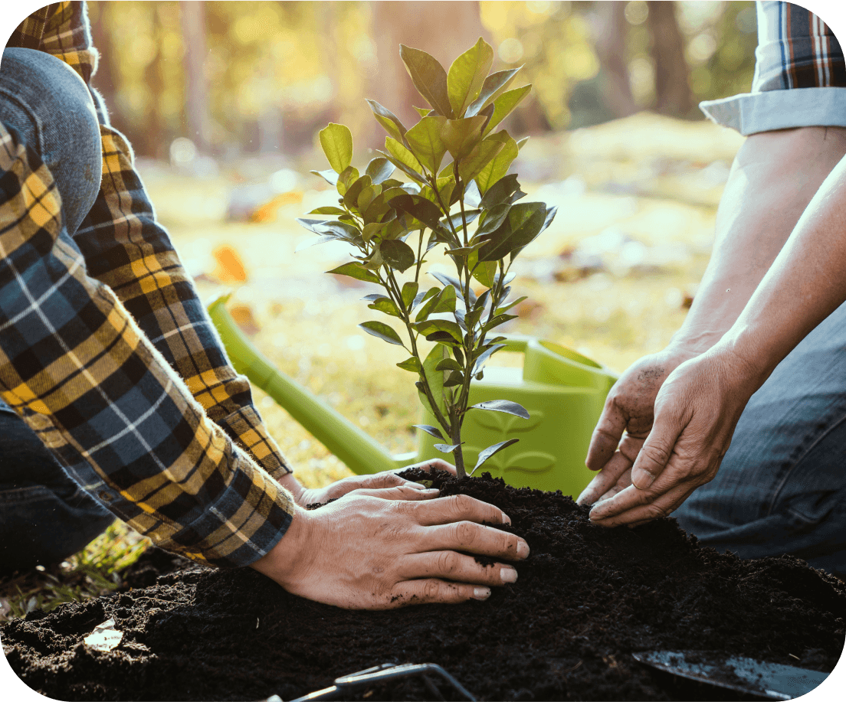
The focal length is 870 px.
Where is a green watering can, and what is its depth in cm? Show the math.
Location: (533, 386)
Opposite edges: (232, 362), (591, 426)
Apparent size = √((591 − 232)² + (426 − 362)²) = 365 px
Real size ≈ 31.4 cm
Distance from the camera = focal length × real size / apparent size = 870 × 31.4 / 365 = 74.8 cm
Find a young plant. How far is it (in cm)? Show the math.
Location: (444, 221)
Opposite edges: (430, 56), (460, 475)
Apparent size = √((460 − 430)² + (475 − 56)²) = 420 px
Real size ≈ 26.3 cm
Distance from the camera = focal length × real size / apparent size = 870 × 26.3 / 420 = 54.5 cm
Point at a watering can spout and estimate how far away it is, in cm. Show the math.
Location: (303, 401)
Opposite edges: (208, 310), (395, 468)
Apparent size = √((395 − 208)² + (468 − 310)²) = 245 px
Real size ≈ 21.6 cm
Distance from the camera = focal length × real size / apparent size = 870 × 21.6 / 245 = 76.7 cm
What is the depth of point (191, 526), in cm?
48.2
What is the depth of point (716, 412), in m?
0.550
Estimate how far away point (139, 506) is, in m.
0.475
